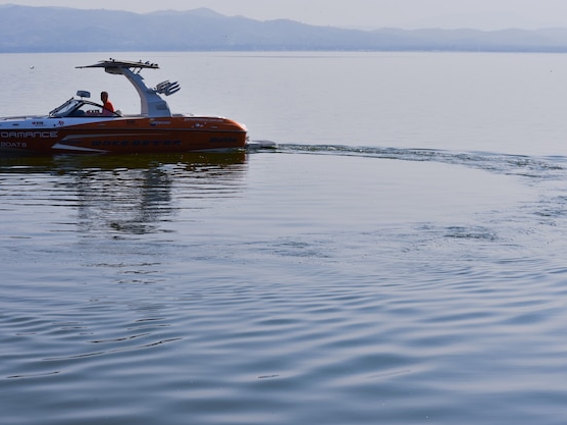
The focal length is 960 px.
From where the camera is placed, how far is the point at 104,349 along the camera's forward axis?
31.6ft

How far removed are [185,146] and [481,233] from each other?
51.3ft

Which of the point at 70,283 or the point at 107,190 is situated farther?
the point at 107,190

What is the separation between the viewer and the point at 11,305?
458 inches

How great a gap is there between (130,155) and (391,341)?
22.0 metres

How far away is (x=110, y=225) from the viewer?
734 inches

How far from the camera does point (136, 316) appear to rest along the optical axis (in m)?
11.1

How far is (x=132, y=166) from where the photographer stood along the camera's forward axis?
28964mm

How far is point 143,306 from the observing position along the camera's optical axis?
11.7 meters

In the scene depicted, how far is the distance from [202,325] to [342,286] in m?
2.90

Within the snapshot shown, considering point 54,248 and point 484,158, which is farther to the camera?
point 484,158

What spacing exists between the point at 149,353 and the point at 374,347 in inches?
89.4

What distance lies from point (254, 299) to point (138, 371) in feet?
10.9

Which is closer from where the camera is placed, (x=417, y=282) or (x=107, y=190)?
(x=417, y=282)

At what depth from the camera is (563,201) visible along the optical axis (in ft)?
71.6

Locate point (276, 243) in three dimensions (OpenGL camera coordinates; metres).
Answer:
(-0.12, -0.53, -16.72)

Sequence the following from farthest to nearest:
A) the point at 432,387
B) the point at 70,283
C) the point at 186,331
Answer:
the point at 70,283 → the point at 186,331 → the point at 432,387

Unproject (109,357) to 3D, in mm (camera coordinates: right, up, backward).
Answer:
(-1696, -1412, -9364)

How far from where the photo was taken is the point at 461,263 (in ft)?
48.3

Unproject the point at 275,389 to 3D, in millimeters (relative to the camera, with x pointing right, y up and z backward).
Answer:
(-67, -1561, -8461)

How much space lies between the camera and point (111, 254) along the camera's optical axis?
15453 mm

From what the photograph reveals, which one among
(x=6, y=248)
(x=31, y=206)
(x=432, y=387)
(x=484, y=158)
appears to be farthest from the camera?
(x=484, y=158)

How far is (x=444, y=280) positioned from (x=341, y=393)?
531cm
